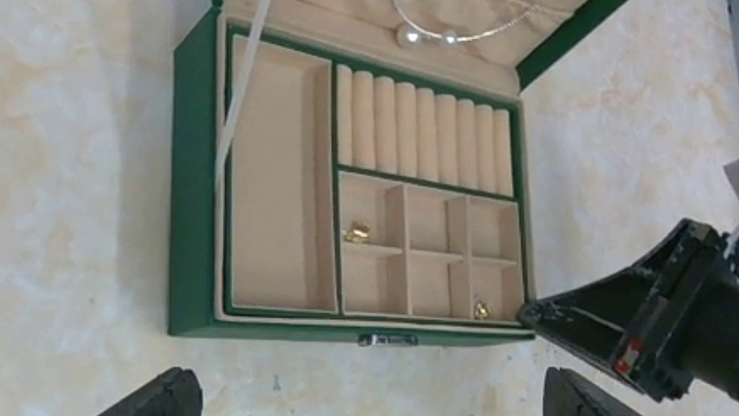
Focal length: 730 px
Report the distance the box @ x=354, y=242 lies ahead of the fingertips along the gripper's heading. It's 214 millimetres.
Lateral shift needed to align the end effector with the box @ x=354, y=242? My estimate is 9 millimetres left.
